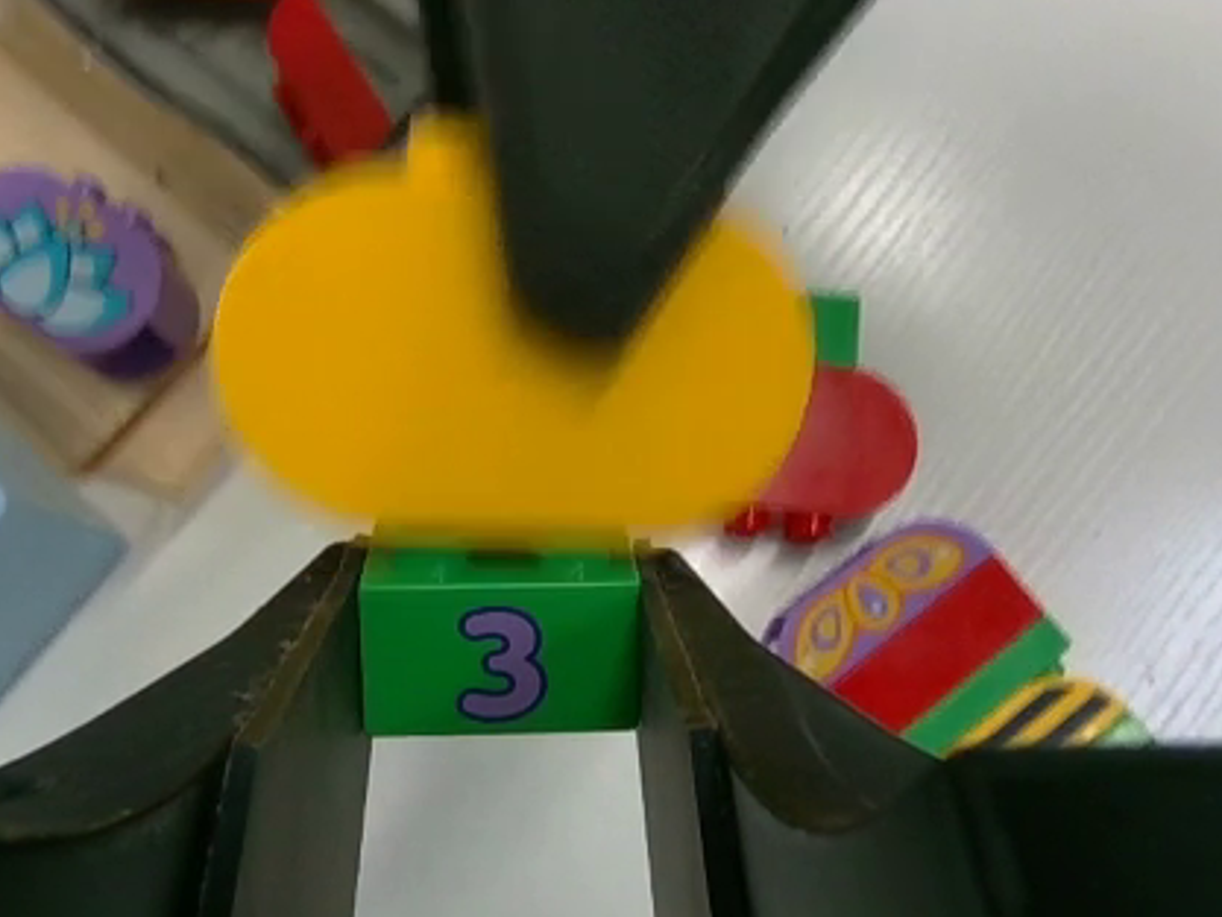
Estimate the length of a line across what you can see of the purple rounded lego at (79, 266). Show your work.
True size ≈ 3.8 cm
Opposite edges: (39, 330), (117, 207)
Size in pixels = √((117 - 39)² + (330 - 207)²) = 146 px
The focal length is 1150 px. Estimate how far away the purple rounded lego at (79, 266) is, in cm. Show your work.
Depth = focal length · true size / size in pixels = 1150 · 3.8 / 146 = 29.9 cm
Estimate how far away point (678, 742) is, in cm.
10.0
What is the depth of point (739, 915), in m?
0.07
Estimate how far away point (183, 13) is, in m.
0.35
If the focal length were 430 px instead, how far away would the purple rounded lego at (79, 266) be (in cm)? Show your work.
Depth = focal length · true size / size in pixels = 430 · 3.8 / 146 = 11.2 cm
